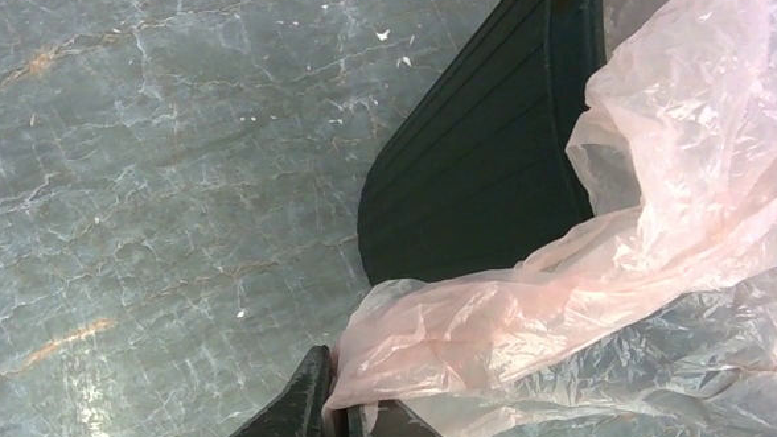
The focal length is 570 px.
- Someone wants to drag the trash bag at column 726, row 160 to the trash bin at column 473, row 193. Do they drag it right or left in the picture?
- left
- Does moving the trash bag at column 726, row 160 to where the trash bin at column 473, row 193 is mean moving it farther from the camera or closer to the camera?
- farther
